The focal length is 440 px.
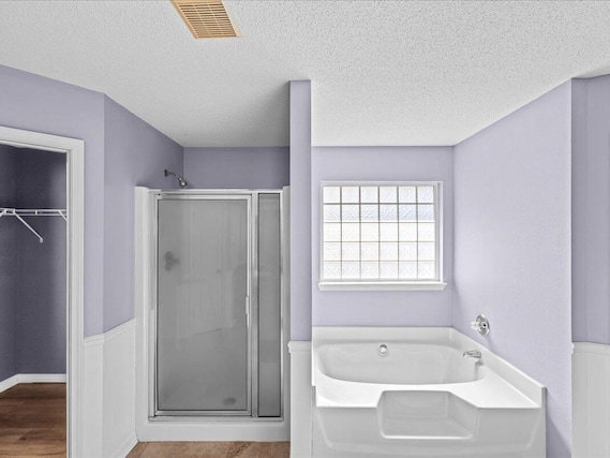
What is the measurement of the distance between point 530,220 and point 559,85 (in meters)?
0.78

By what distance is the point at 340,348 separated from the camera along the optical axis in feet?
12.7

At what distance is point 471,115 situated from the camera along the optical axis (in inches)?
119

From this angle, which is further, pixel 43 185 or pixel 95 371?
pixel 43 185

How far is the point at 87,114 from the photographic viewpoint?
263 cm

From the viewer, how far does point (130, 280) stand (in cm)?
317

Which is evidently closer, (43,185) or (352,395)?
(352,395)

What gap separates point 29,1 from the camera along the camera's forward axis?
5.26 feet

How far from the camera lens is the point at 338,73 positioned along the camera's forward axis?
7.48 feet

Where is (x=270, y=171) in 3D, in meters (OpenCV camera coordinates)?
(-0.36, -0.60, 4.58)

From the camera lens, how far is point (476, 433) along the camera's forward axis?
2.46 metres

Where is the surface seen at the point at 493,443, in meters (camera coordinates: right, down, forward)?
(1.04, 1.19, 2.46)

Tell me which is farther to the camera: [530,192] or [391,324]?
[391,324]

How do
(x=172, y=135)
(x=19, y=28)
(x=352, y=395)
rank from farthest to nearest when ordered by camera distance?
(x=172, y=135) → (x=352, y=395) → (x=19, y=28)

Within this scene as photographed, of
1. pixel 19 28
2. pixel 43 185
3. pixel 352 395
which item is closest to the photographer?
pixel 19 28

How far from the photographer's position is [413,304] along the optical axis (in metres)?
4.08

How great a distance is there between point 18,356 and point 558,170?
3903mm

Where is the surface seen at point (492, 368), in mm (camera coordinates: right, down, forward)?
(1337, 994, 3172)

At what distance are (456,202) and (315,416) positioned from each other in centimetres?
245

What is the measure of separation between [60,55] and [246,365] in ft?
7.73

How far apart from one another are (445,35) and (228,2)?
90 centimetres

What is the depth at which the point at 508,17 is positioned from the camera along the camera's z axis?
5.52ft

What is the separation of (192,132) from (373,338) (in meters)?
2.43
